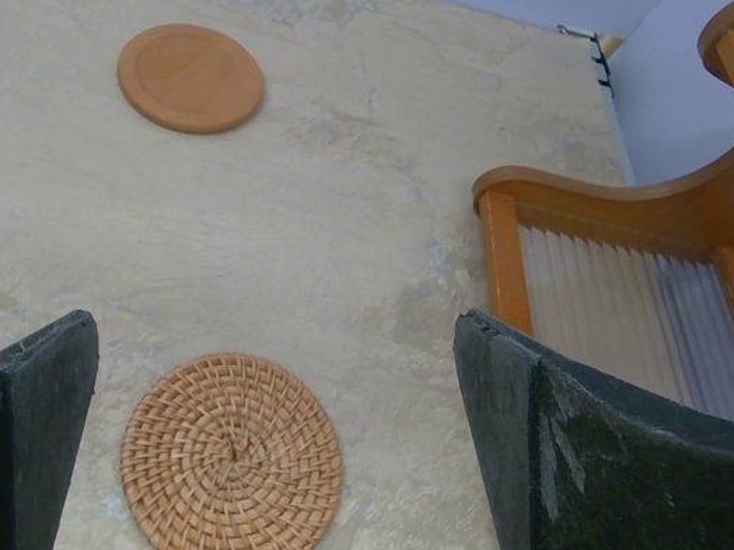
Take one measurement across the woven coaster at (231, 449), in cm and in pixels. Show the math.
Real size ≈ 9.4 cm
Edges: (142, 528), (321, 408)
Size in pixels = √((321 − 142)² + (528 − 408)²) = 216 px
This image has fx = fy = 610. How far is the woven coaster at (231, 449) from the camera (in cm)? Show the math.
Depth = focal length × real size ÷ size in pixels = 610 × 9.4 ÷ 216 = 26.5 cm
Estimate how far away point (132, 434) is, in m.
0.263
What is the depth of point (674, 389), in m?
0.345
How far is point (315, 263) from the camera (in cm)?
33.7
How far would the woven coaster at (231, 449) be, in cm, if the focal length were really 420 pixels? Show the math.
Depth = focal length × real size ÷ size in pixels = 420 × 9.4 ÷ 216 = 18.3 cm
